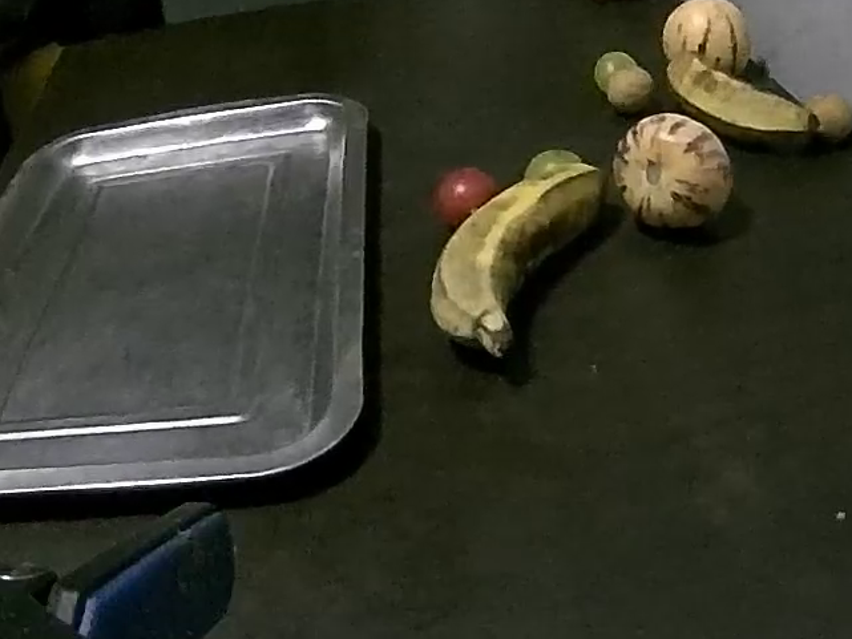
For a robot that picked up the metal tray at 154,308, which way would it carry it to reach the yellow banana at 545,213, left or right in the frame?
Right
Looking at the frame, which way is the round tan fruit at 671,165 from the metal tray at 154,308, up or down?
Up
quick one: does the round tan fruit at 671,165 move right or left to get to the metal tray at 154,308?
Left
Fingers open to 3 cm. Is the round tan fruit at 671,165 too wide for them? Reply YES or NO.
YES
